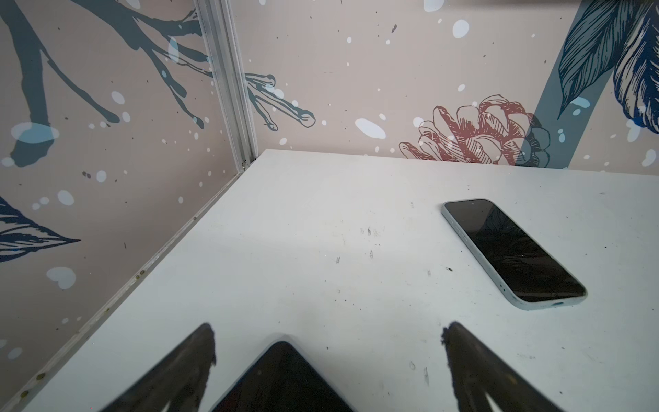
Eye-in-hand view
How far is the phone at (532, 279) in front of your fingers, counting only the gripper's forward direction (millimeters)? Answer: approx. 107 mm
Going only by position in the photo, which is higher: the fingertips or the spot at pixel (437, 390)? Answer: the fingertips
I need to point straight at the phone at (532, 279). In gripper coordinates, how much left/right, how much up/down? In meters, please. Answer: 0.202 m right, 0.078 m down
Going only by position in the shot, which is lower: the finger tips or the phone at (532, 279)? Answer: the finger tips
